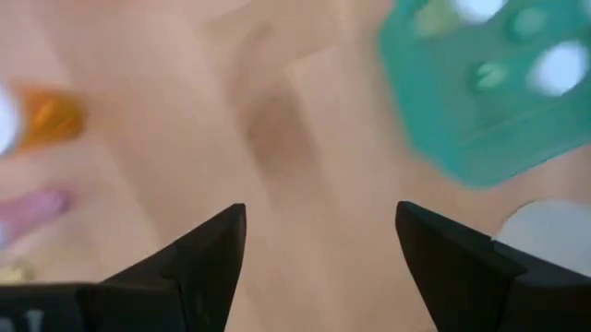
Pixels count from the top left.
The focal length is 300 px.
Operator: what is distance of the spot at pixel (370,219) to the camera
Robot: around 24.4cm
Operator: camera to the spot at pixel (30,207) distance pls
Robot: around 21.3cm
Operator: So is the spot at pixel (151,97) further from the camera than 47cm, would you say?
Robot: no
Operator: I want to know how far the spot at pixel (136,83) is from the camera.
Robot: around 20.5cm
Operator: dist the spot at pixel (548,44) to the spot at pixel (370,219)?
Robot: around 19.3cm
